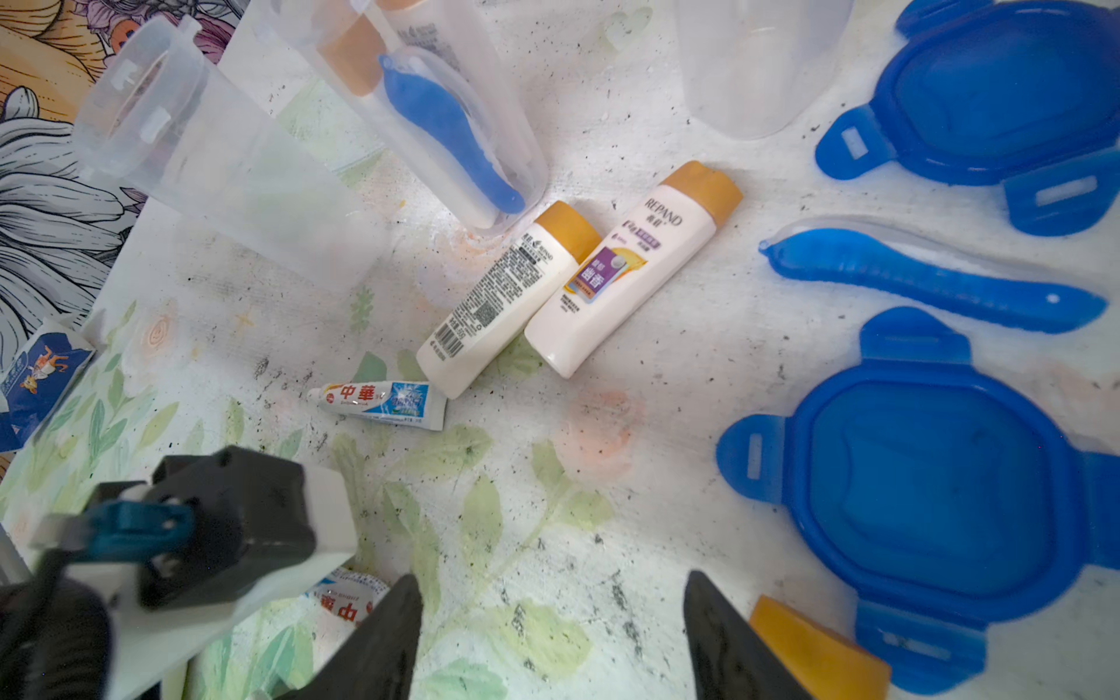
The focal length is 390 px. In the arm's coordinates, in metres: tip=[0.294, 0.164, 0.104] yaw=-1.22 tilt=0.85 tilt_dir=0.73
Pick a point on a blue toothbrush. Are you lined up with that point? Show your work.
Blue toothbrush: pixel (448, 127)
Going straight down, the gripper lands at: (633, 548)
Error right in the image ≈ -0.063 m
Error up in the image ≈ 0.179 m
Image right, in the arm's axes = (cos(yaw), sin(yaw)) = (cos(-1.22), sin(-1.22)) = (0.344, -0.939)
Image up, in the arm's axes = (-sin(yaw), cos(yaw)) = (0.939, 0.344)
Move = error right × image right + error up × image up = -0.063 × (0.344, -0.939) + 0.179 × (0.939, 0.344) = (0.146, 0.121) m
New position = tip + move = (0.294, 0.164) + (0.146, 0.121) = (0.440, 0.285) m
Length of the move = √(0.146² + 0.121²) = 0.190 m
Lined up (within 0.02 m)? 0.190 ≥ 0.02, so no
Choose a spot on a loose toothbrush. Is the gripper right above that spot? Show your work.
Loose toothbrush: pixel (928, 279)
Going straight down, the gripper lands at: (633, 548)
Error right in the image ≈ 0.124 m
Error up in the image ≈ 0.098 m
Image right, in the arm's axes = (cos(yaw), sin(yaw)) = (cos(-1.22), sin(-1.22)) = (0.344, -0.939)
Image up, in the arm's axes = (-sin(yaw), cos(yaw)) = (0.939, 0.344)
Move = error right × image right + error up × image up = 0.124 × (0.344, -0.939) + 0.098 × (0.939, 0.344) = (0.135, -0.083) m
New position = tip + move = (0.294, 0.164) + (0.135, -0.083) = (0.429, 0.081) m
Length of the move = √(0.135² + (-0.083)²) = 0.158 m
Lined up (within 0.02 m)? 0.158 ≥ 0.02, so no
